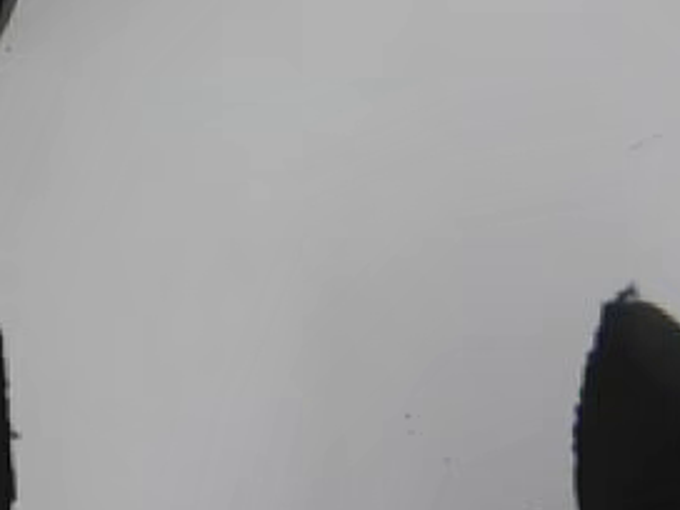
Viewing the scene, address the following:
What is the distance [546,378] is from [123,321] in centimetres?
12.8

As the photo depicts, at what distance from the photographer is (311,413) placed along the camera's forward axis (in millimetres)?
362

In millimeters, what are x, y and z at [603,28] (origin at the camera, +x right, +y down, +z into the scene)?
(92, -79, 424)

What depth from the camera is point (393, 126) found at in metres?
0.408

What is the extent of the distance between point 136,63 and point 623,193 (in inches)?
6.75

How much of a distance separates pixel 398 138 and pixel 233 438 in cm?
11.4

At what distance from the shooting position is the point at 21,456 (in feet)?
1.178

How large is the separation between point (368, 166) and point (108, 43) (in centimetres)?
10.6

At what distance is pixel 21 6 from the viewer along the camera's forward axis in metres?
0.438

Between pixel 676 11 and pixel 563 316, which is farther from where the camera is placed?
pixel 676 11

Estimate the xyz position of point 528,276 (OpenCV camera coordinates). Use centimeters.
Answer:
(5.8, 0.6, 38.1)

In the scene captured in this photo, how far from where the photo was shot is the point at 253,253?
0.387 metres

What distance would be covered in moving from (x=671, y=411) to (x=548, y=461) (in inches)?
10.30

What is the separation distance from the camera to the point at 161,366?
14.58 inches

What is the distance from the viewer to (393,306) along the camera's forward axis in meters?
0.377

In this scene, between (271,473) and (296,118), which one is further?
(296,118)

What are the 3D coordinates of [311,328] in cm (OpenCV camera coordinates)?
(-0.9, 2.2, 37.4)

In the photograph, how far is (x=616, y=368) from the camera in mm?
110

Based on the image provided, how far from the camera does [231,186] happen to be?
1.309 feet

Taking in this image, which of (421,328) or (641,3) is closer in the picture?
(421,328)

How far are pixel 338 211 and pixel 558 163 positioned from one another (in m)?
0.073
